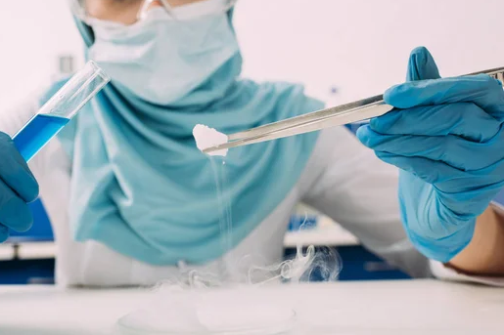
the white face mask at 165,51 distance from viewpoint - 80.0 centimeters
